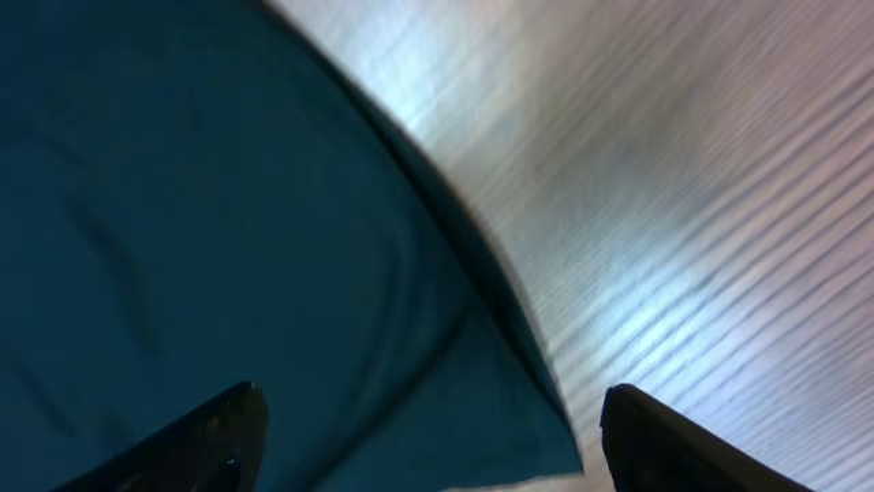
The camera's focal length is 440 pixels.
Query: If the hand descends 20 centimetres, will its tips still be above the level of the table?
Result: No.
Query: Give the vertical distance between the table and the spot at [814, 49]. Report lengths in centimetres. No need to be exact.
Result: 0 centimetres.
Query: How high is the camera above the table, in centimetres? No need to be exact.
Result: 21 centimetres.
